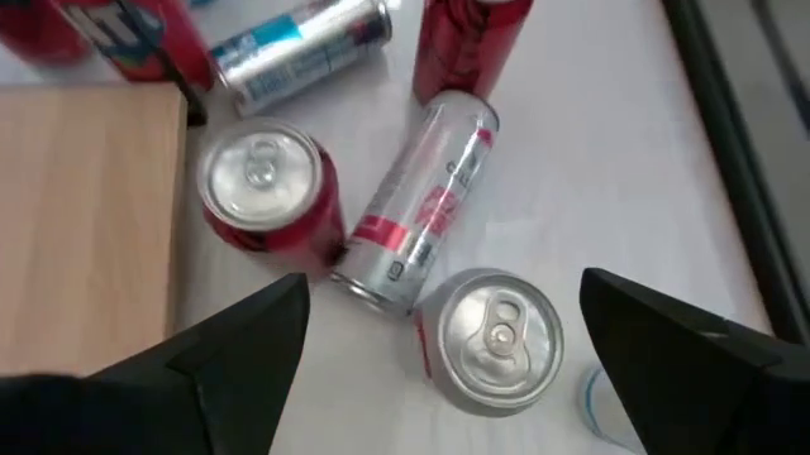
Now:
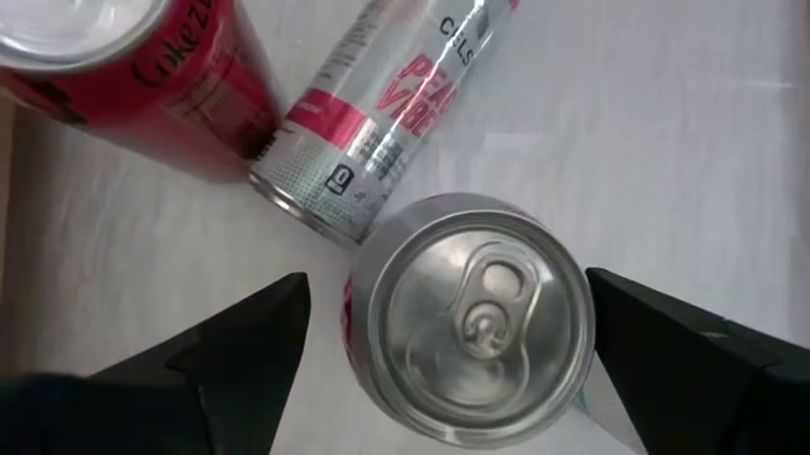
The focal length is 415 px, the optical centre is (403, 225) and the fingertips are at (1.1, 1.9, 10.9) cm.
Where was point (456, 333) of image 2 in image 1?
[486, 341]
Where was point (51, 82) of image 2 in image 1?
[262, 234]
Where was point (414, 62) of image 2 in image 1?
[433, 191]
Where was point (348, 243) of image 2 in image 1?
[401, 315]
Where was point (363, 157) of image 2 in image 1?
[408, 254]
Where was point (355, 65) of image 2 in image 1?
[393, 197]
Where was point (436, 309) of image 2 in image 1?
[473, 330]
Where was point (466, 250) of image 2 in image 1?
[485, 296]
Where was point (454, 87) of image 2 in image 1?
[460, 202]
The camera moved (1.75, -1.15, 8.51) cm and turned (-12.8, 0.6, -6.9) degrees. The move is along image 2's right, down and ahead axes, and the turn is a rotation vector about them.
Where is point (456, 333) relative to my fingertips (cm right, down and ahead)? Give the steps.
In image 1: (486, 341)
Lens distortion: small
Corrected for the turn = (486, 341) rotated by (12.8, -0.6, 6.9) degrees = (470, 254)
Shift in y = 254 - 333 = -79 px
Pixels from centre = 254 - 225 = 29 px
Depth = (focal length * move down - pixels from centre * move ahead) / shift = (415 * (-1.15) - 29 * 8.51) / (-79) = (-477.25 - 246.79) / (-79) = -724.04 / (-79) = 9.2 cm
Right of the camera = (x - centre x) * depth / focal length = (456 - 403) * 9.2 / 415 = 1.2 cm
Down from the camera = (y - centre y) * depth / focal length = (333 - 225) * 9.2 / 415 = 2.4 cm
From the fingertips = (right, down, depth) - fingertips = (1.2, 2.4, 9.2) - (1.1, 1.9, 10.9) = (0.1, 0.5, -1.7) cm
Between the fingers? yes
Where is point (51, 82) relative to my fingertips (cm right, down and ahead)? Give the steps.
In image 1: (262, 234)
Lens distortion: small
Corrected for the turn = (262, 234) rotated by (12.8, -0.6, 6.9) degrees = (259, 122)
Shift in x = 259 - 51 = 208 px
Pixels from centre = 259 - 403 = -144 px
Depth = (focal length * move right - pixels from centre * move ahead) / shift = (415 * 1.75 - (-144) * 8.51) / 208 = (726.25 - (-1225.44)) / 208 = 1951.69 / 208 = 9.4 cm
Right of the camera = (x - centre x) * depth / focal length = (51 - 403) * 9.4 / 415 = -8.0 cm
Down from the camera = (y - centre y) * depth / focal length = (82 - 225) * 9.4 / 415 = -3.2 cm
From the fingertips = (right, down, depth) - fingertips = (-8.0, -3.2, 9.4) - (1.1, 1.9, 10.9) = (-9.1, -5.1, -1.5) cm
Between the fingers? no
